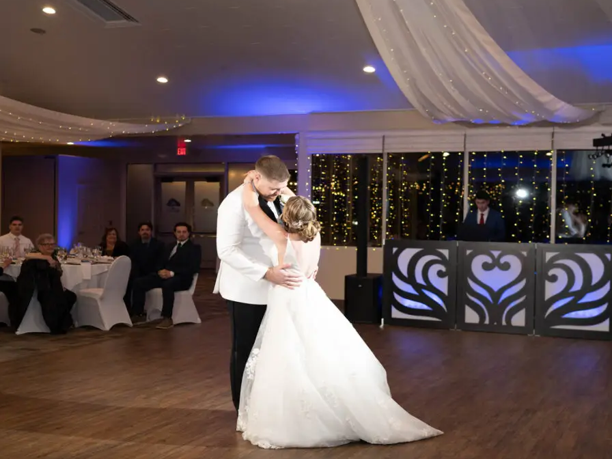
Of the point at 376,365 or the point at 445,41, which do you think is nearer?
the point at 376,365

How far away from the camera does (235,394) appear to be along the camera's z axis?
439 cm

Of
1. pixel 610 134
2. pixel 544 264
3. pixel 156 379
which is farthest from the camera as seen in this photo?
pixel 610 134

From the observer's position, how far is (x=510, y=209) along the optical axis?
1095cm

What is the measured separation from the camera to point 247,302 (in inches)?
164

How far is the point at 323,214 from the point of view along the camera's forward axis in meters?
11.9

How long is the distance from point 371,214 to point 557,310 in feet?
12.9

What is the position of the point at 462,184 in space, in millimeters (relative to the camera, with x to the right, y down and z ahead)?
(2301, -671, 10933)

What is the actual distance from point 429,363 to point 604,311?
2.65 meters

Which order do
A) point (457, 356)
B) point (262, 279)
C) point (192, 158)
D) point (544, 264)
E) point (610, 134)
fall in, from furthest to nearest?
1. point (192, 158)
2. point (610, 134)
3. point (544, 264)
4. point (457, 356)
5. point (262, 279)

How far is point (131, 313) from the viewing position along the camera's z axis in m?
8.69

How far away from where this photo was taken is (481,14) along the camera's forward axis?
279 inches

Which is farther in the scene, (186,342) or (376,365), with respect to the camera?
(186,342)

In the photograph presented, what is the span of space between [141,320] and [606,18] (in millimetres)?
6007

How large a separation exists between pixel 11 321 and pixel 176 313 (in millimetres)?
1770

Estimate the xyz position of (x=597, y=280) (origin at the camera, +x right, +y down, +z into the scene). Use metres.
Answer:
(3.16, 0.55, 8.09)

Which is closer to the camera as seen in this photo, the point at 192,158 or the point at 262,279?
the point at 262,279

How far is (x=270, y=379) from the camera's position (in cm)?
394

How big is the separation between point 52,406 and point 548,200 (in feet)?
25.6

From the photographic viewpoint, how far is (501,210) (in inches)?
435

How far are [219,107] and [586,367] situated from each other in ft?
22.6

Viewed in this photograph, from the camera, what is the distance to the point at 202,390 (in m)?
5.36

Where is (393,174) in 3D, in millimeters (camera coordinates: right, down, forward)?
(1343, -842, 11331)
